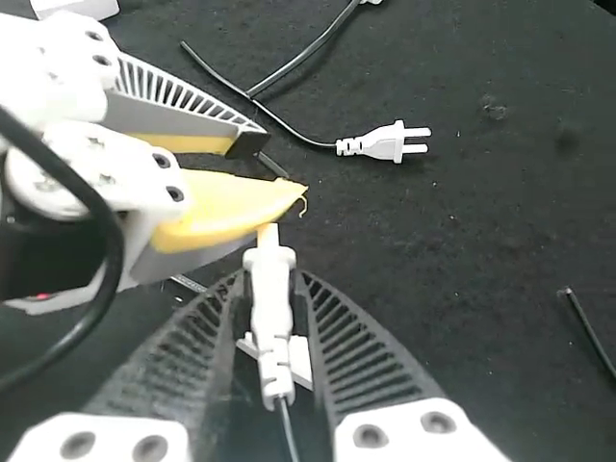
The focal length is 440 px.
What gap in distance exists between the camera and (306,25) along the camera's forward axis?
305mm

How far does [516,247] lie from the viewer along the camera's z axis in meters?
0.239

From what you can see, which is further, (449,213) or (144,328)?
(449,213)

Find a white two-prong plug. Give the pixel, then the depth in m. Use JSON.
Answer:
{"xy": [271, 326], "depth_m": 0.116}

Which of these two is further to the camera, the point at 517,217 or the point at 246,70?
the point at 246,70

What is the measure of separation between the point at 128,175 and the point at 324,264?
0.452ft

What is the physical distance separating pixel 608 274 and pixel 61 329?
0.277 meters

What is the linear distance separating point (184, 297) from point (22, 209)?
0.127m

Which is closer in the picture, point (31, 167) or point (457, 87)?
point (31, 167)

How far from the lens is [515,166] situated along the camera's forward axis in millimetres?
265

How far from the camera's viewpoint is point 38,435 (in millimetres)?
71

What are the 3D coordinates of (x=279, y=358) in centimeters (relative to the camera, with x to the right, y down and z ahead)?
(-0.6, 3.4, 11.2)

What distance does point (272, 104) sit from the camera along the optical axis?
269mm

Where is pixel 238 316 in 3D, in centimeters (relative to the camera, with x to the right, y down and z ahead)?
(-1.7, 2.4, 11.3)

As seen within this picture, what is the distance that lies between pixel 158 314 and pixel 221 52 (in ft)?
0.571

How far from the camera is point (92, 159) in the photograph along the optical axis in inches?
3.72

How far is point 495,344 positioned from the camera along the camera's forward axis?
0.212m

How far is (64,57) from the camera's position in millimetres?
106
